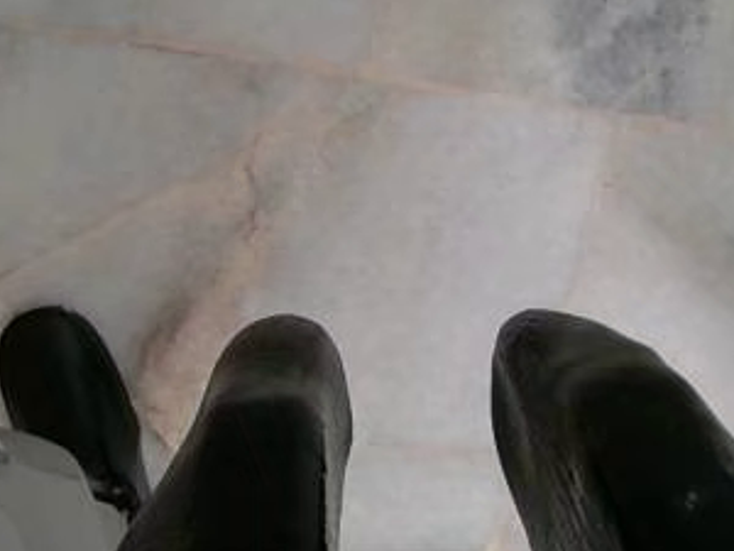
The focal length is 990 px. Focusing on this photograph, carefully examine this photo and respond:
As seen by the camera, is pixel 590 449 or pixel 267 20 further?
pixel 267 20

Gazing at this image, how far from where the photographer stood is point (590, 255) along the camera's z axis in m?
0.685

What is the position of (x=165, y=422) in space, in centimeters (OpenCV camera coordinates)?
(-13.4, 9.7, 64.8)

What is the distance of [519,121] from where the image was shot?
672 mm

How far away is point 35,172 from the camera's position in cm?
62.9

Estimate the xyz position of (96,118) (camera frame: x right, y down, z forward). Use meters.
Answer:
(-0.176, -0.101, 0.633)

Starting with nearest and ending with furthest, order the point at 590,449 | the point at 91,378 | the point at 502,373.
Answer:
the point at 590,449 < the point at 502,373 < the point at 91,378

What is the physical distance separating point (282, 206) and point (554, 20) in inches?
8.72

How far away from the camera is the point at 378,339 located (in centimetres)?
66.5

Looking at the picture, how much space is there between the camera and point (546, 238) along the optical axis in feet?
2.229

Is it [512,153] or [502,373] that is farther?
[512,153]

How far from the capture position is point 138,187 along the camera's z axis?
0.638 meters

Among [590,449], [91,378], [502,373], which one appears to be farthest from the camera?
[91,378]

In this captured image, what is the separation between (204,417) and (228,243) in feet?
1.886

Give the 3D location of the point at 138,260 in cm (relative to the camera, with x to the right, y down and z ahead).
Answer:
(-15.0, -1.0, 64.1)

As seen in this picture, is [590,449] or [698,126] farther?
[698,126]

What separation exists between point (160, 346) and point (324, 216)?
5.42 inches

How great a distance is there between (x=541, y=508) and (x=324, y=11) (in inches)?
23.57

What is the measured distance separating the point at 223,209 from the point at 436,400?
0.629ft

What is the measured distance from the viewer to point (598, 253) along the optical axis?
68.5 cm

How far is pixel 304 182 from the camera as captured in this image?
2.143ft

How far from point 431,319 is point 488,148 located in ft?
0.397

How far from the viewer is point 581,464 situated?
7.2 centimetres
